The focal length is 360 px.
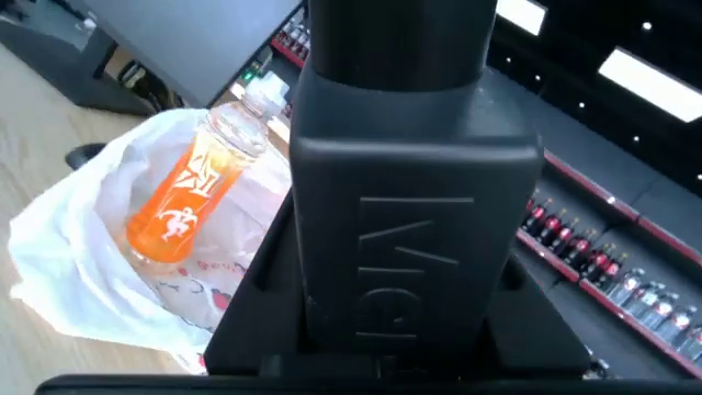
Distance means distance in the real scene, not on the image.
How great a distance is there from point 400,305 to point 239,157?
30.1 centimetres

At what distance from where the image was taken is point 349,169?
1.98 inches

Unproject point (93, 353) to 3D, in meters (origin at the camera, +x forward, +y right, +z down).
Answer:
(0.260, -0.185, 0.111)

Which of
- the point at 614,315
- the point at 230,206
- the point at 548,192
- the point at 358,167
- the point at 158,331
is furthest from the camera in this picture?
the point at 548,192

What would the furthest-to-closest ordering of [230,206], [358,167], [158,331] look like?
[230,206] → [158,331] → [358,167]

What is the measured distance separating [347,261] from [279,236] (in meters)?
0.04

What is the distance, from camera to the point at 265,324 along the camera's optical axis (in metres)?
0.07

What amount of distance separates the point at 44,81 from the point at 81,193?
0.39m

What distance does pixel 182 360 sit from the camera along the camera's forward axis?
29.0 cm

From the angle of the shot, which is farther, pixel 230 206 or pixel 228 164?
pixel 230 206

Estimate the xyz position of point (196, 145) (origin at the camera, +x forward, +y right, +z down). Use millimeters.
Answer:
(330, -140, -50)

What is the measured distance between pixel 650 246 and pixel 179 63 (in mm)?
2409

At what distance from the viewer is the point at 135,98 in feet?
2.31

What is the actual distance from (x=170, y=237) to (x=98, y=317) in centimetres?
10.3

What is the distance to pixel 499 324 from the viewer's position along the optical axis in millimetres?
71

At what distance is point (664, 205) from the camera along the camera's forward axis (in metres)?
2.15

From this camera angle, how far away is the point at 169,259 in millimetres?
363

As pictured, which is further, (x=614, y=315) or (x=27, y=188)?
(x=614, y=315)

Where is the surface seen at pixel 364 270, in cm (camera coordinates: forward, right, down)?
(6.2, 0.3, 1.2)

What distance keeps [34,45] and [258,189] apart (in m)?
0.50

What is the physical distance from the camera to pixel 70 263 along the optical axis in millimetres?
279

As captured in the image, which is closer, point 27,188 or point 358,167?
point 358,167

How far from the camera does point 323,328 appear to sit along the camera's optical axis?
0.07 meters
